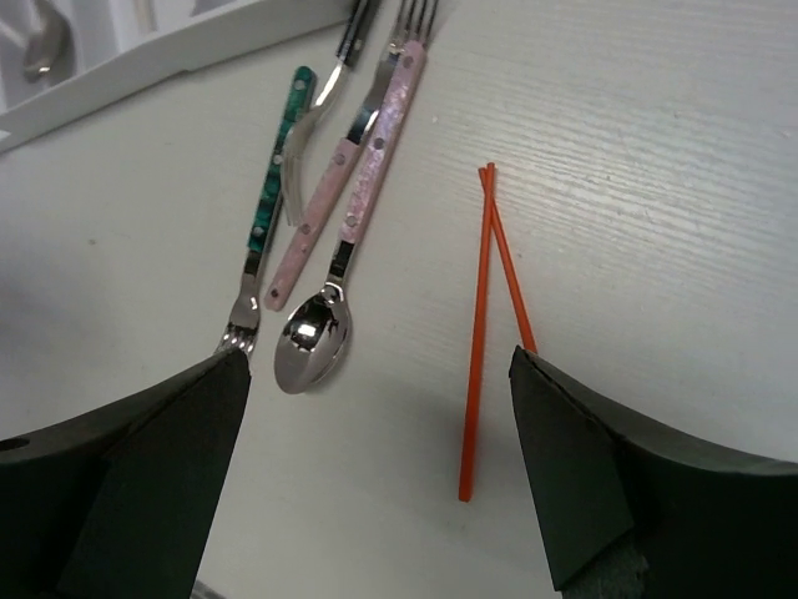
Prompt: I need the distance between the fingertips and the orange chopstick located at (x=480, y=311). Answer in a sentence.
Response: The straight-line distance between the gripper tips and the orange chopstick located at (x=480, y=311) is 13.0 centimetres.

Prompt: What's the forward offset of the white tray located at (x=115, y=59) from the fingertips along the tool axis? Answer in a sentence.
Response: The gripper's remaining advance to be level with the white tray is 22.6 centimetres.

Prompt: Camera view: the white tray left or right of the gripper? Answer in a sentence.
Response: To reach the white tray, the hand has to go left.

